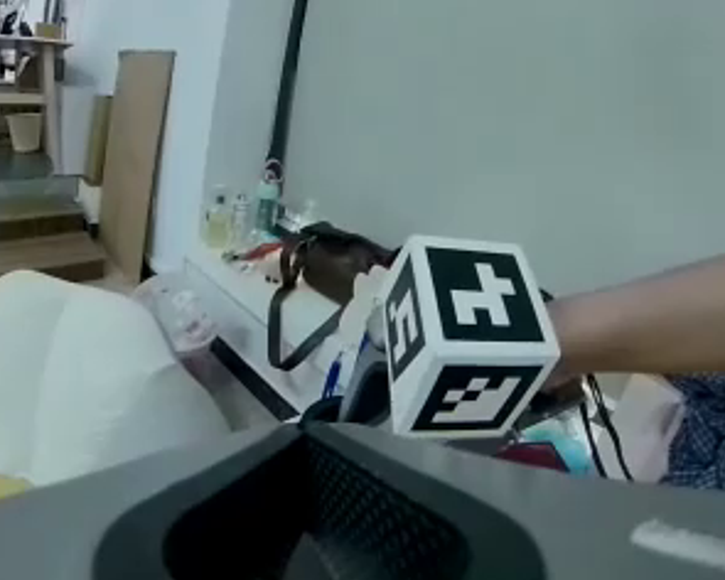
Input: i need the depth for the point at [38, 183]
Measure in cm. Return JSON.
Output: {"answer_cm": 141.9}
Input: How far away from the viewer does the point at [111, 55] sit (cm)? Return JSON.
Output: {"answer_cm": 134.5}
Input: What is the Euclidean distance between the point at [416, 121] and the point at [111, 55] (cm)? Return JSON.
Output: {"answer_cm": 160.8}
